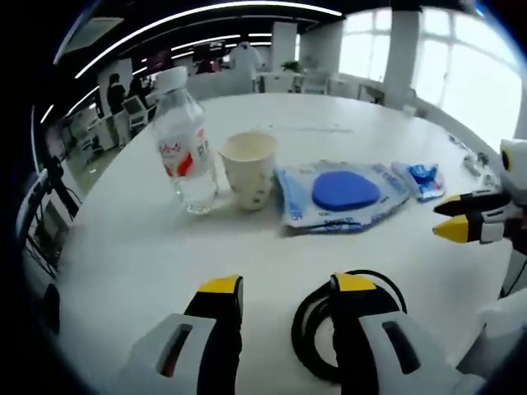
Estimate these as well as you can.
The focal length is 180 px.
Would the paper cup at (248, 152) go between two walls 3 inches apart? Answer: yes
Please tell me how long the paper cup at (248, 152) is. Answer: It comes to about 3.8 inches.
